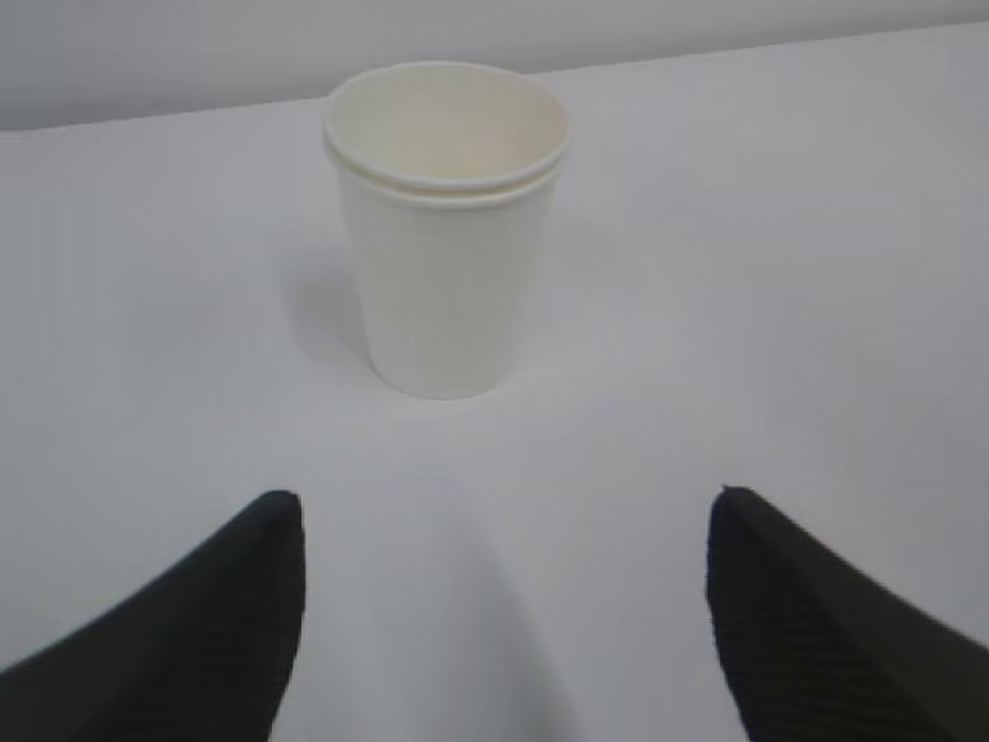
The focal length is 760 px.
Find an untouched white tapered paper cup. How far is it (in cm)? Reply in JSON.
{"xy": [444, 234], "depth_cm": 19.6}
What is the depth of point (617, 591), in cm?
19.9
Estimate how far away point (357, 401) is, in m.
0.25
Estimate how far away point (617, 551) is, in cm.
20.8
